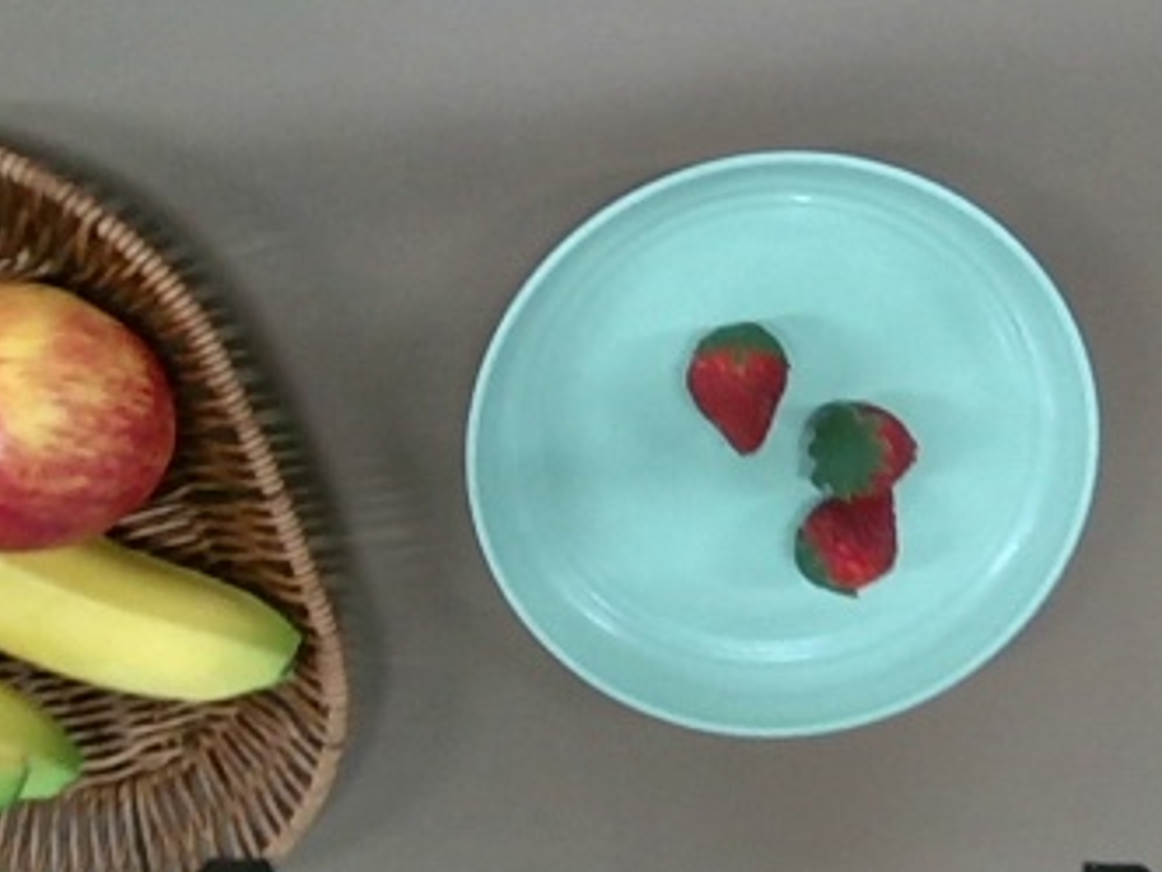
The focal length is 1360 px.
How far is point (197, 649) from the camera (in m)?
0.405
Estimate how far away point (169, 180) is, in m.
0.403
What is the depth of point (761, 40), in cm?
40.3
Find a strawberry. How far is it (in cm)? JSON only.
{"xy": [736, 372], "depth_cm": 40.5}
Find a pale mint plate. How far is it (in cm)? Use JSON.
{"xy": [635, 537], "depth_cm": 45.1}
